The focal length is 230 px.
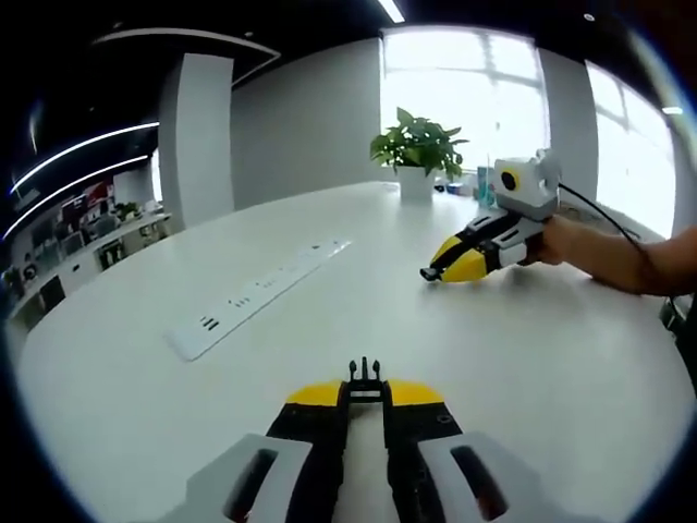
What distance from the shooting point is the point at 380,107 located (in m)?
1.855

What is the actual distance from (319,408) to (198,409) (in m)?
0.094

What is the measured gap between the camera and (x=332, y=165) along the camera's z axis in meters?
2.262

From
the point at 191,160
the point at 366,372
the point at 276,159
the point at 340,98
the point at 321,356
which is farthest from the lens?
the point at 276,159

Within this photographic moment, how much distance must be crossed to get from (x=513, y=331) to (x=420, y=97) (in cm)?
249.3

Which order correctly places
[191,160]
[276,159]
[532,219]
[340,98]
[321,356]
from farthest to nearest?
[276,159], [340,98], [191,160], [532,219], [321,356]

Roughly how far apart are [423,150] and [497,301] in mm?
674

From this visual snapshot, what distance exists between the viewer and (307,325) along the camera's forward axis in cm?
18.5

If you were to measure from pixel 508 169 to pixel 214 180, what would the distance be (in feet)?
8.181

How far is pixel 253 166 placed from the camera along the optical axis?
8.128 ft

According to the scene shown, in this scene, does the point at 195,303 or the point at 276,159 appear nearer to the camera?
the point at 195,303

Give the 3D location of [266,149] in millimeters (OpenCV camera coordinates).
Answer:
(-1149, -1540, 2384)

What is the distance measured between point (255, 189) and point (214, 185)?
29.76 inches

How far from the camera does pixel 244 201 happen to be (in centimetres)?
256.9

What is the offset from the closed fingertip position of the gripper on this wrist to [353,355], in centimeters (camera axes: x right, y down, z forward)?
(-0.2, 0.6, 3.0)

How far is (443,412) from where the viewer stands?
0.072 metres

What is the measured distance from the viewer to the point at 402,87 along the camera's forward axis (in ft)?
5.867

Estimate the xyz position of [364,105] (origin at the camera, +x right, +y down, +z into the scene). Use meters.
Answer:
(0.051, -1.725, 1.891)

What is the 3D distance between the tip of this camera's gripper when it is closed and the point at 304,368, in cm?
4.1

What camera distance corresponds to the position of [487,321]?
0.181m

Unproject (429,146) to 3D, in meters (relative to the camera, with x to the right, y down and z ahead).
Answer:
(0.252, -0.459, 0.710)

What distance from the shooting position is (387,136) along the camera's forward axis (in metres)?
0.790

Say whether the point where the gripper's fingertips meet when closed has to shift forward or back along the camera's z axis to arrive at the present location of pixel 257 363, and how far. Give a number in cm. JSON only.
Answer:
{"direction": "forward", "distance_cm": 2.0}

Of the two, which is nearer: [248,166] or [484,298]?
[484,298]

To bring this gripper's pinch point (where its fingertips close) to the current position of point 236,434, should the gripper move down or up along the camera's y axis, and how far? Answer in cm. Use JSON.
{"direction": "down", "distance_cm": 3.8}

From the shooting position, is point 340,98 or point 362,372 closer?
point 362,372
